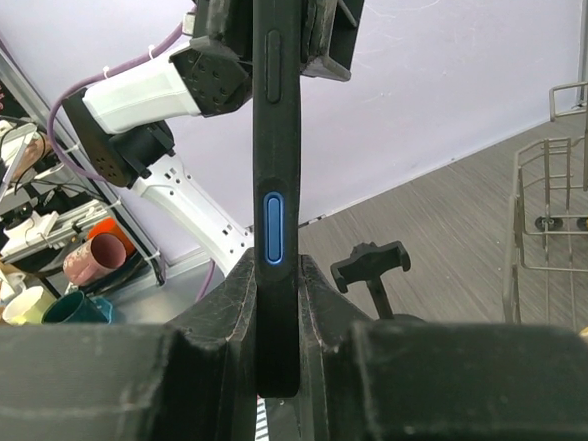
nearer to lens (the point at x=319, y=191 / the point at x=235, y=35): point at x=235, y=35
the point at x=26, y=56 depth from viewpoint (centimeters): 61.3
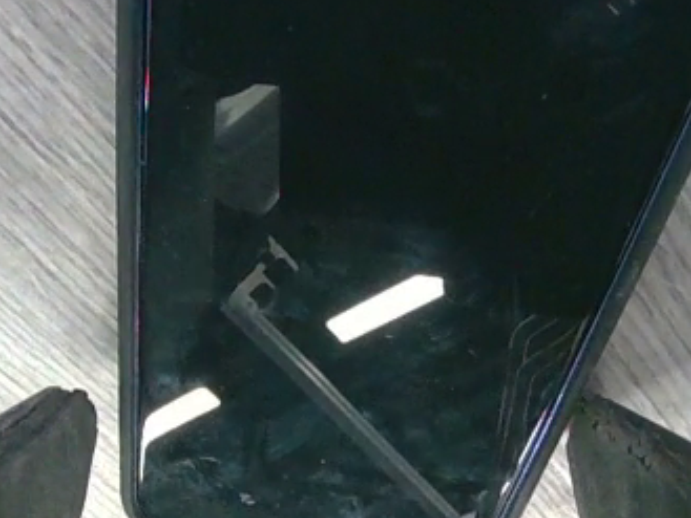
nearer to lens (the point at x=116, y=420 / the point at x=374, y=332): point at x=374, y=332
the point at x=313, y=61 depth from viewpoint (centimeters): 10.4
